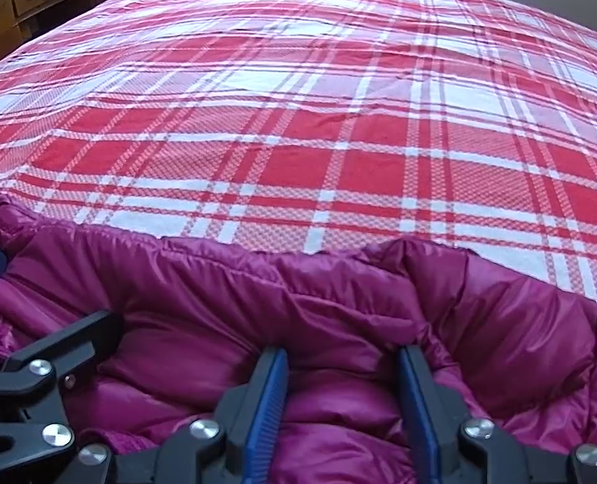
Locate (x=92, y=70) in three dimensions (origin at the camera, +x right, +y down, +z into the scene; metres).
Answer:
(-0.219, -0.180, 0.329)

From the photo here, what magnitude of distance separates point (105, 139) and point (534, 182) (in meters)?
0.26

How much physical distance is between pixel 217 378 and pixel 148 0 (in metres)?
0.79

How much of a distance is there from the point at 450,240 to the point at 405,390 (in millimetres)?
77

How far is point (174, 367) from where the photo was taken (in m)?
0.11

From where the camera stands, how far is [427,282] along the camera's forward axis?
11.5cm

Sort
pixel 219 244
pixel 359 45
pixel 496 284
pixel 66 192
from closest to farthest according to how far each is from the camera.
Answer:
1. pixel 496 284
2. pixel 219 244
3. pixel 66 192
4. pixel 359 45

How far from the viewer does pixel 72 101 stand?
0.903 feet

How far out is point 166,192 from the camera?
18.0cm

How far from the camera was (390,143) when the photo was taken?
7.86 inches

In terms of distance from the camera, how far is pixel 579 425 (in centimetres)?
7.6

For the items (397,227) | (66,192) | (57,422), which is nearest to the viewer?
(57,422)

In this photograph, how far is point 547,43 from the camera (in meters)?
0.41

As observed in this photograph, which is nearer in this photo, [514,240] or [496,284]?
[496,284]

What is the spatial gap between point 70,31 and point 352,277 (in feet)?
2.40

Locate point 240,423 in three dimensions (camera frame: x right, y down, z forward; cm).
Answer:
(-1.4, 4.1, 7.9)

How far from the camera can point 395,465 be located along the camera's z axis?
0.283ft

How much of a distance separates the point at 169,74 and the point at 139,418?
0.904 ft

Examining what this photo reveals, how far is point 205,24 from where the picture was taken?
15.83 inches

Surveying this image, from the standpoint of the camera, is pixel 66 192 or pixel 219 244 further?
pixel 66 192

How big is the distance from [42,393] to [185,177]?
0.13 m

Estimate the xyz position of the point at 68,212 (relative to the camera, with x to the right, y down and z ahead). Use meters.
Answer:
(-0.123, -0.017, 0.175)

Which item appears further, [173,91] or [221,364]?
[173,91]
